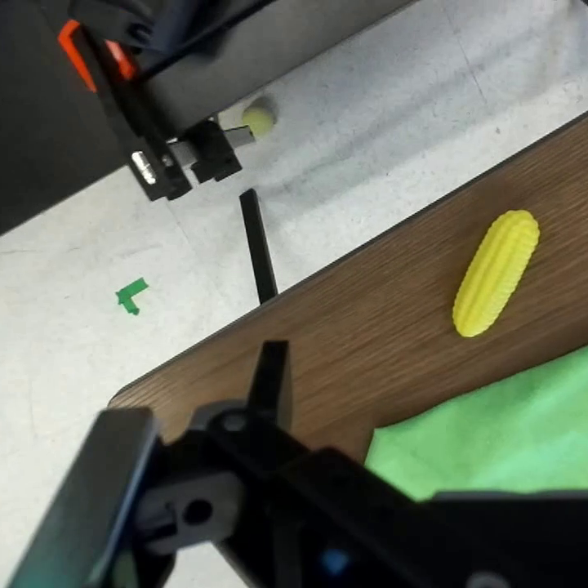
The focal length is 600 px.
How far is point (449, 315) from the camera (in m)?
0.452
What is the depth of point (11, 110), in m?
0.387
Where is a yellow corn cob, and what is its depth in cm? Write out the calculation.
Pixel: (505, 250)
Edge pixels: (463, 335), (525, 210)
Apparent span = sqrt((525 - 463)^2 + (335 - 210)^2) = 140 px
Real span: about 9.9 cm
Depth = focal length * real span / apparent span = 600 * 9.9 / 140 = 42.4 cm
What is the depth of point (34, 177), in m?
0.402
